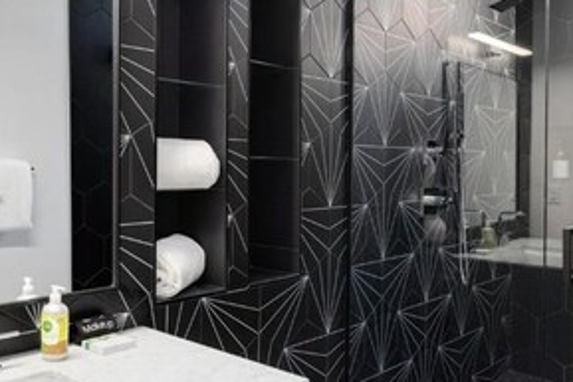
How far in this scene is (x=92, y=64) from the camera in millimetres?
1644

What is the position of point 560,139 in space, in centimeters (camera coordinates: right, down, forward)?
(110, -23, 289)

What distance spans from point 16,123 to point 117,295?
1.87 feet

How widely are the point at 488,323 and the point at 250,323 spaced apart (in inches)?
64.0

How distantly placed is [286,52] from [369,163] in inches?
26.4

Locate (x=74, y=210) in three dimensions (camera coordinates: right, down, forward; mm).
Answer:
(-583, 56, 1631)

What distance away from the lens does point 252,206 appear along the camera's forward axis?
97.6 inches

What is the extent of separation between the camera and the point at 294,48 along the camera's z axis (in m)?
2.39

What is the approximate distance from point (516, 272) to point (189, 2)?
2.09 m

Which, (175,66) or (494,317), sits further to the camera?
(494,317)

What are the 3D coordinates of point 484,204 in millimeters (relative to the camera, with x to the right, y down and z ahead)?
(887, 54, 3175)

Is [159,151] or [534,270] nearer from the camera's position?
[159,151]

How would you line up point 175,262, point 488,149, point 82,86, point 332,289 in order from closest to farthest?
point 82,86
point 175,262
point 332,289
point 488,149

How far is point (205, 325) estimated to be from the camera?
2.03m

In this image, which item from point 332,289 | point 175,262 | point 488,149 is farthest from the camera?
point 488,149

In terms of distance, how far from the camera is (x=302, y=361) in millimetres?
2469

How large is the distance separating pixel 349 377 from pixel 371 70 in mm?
1308

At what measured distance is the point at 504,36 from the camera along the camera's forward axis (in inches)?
122

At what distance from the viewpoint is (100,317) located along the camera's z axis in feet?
5.41

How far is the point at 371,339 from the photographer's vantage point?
2876 millimetres

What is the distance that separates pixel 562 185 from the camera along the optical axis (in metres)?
2.92

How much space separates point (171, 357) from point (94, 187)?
1.66ft

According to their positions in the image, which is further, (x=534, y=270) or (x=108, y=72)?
(x=534, y=270)
